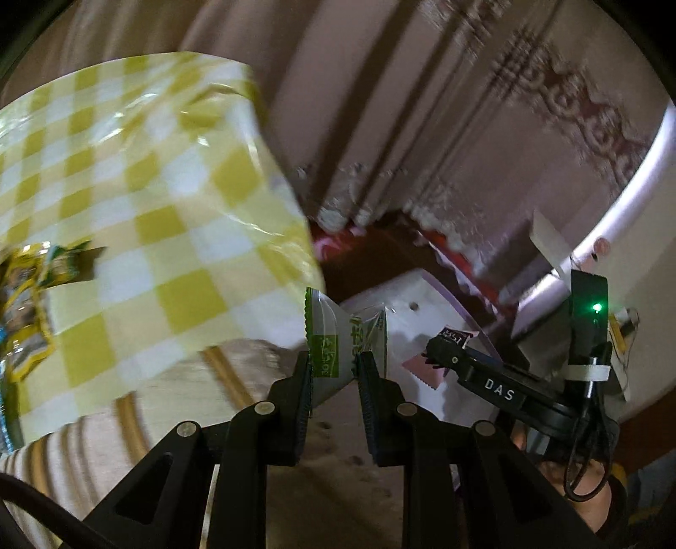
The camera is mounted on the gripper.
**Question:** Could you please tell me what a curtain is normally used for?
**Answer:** A curtain is normally used to cover a window and block light or give privacy.

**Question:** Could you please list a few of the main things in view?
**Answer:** Gripper, small packets, tablecloth, curtain

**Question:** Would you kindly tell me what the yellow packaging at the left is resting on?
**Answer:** The checked table covering

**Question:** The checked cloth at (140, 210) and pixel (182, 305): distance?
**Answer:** 148 millimetres

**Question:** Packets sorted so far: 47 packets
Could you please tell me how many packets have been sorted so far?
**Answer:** So far, 47 packets have been sorted.

